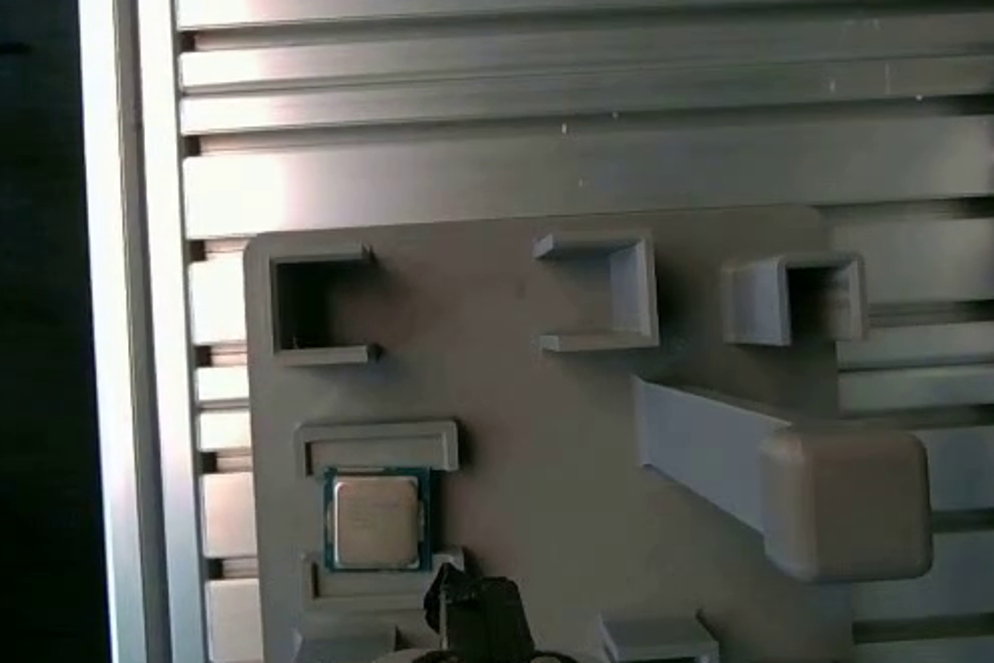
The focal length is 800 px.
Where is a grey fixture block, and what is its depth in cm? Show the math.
Position in the image: (784, 298)
Edge pixels: (724, 305), (864, 293)
Size in the image = sqrt((864 - 724)^2 + (305 - 293)^2) = 141 px
True size ≈ 4.7 cm
Distance from the camera = focal length * true size / size in the image = 800 * 4.7 / 141 = 26.7 cm
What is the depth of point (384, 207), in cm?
30.0
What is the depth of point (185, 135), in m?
0.30
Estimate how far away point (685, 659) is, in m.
0.27
